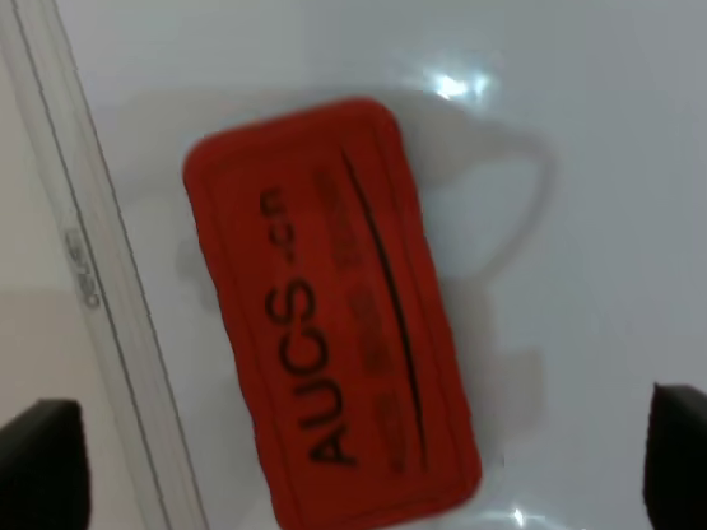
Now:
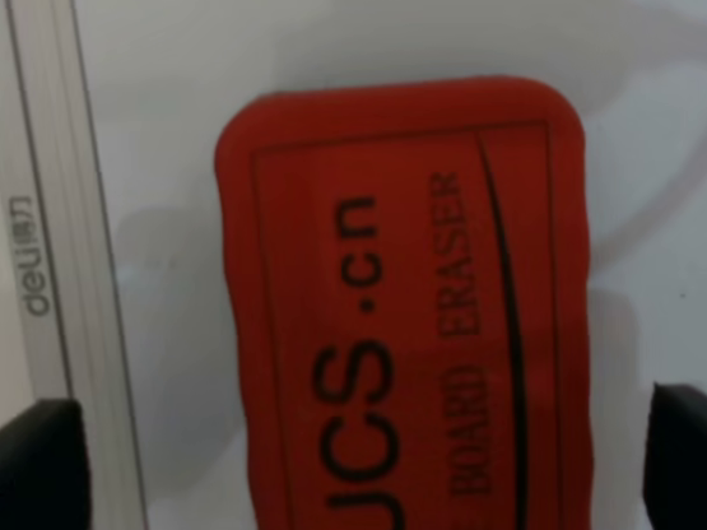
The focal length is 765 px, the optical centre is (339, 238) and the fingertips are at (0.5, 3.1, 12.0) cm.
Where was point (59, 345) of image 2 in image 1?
[110, 328]
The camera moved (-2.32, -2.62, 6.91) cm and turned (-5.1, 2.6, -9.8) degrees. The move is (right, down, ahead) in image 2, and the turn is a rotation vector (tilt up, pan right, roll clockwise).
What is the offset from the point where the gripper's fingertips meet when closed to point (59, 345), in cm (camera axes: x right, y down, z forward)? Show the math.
Match in image 1: (110, 328)
Lens distortion: small
Without the rotation = (110, 328) rotated by (5.1, -2.6, 9.8) degrees = (66, 217)
Disparity in y = 217 - 345 = -128 px
Pixels from centre = 217 - 238 = -21 px
Depth = (focal length * move down - pixels from centre * move ahead) / disparity = (765 * (-2.62) - (-21) * 6.91) / (-128) = (-2004.3 - (-145.11)) / (-128) = -1859.19 / (-128) = 14.5 cm
Right of the camera = (x - centre x) * depth / focal length = (59 - 339) * 14.5 / 765 = -5.3 cm
Down from the camera = (y - centre y) * depth / focal length = (345 - 238) * 14.5 / 765 = 2.0 cm
From the fingertips = (right, down, depth) - fingertips = (-5.3, 2.0, 14.5) - (0.5, 3.1, 12.0) = (-5.8, -1.1, 2.5) cm
Would the fingertips close on that exact spot? no
